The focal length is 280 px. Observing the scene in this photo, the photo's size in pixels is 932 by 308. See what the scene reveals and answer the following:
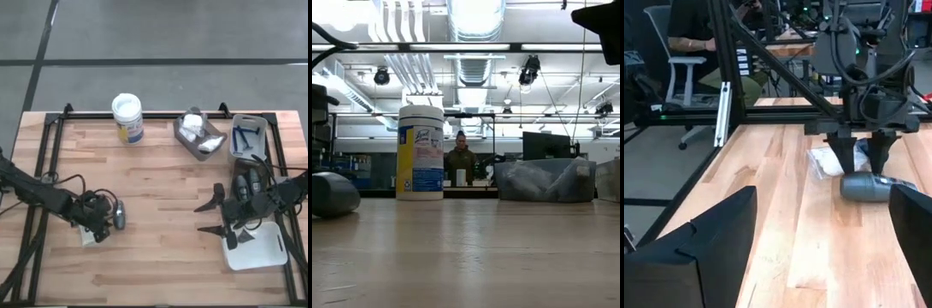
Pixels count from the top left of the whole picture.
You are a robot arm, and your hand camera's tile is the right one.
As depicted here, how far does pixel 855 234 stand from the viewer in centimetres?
35.4

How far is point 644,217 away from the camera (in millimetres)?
1719

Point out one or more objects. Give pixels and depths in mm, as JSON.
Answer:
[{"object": "bottle", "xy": [869, 188], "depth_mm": 387}]

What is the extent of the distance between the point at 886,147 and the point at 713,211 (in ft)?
1.306

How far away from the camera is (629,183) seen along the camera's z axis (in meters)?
2.055

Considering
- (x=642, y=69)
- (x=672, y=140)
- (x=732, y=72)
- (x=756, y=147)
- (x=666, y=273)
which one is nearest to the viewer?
(x=666, y=273)

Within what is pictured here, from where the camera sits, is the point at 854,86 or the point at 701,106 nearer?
the point at 854,86

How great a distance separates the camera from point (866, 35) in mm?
384

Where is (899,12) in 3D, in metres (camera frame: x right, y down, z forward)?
(0.175, -0.204, 0.388)

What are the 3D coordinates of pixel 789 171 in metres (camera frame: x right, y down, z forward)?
(0.022, 0.030, 0.497)

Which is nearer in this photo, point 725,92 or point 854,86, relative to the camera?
point 854,86

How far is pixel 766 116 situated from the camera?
0.689 m

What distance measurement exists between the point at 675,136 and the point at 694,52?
886 mm

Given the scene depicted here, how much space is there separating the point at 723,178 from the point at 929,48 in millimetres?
4401

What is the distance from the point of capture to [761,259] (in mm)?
338

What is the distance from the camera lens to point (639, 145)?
2.586 meters

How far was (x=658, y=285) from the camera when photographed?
4.6 cm

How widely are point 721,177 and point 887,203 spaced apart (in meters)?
0.279
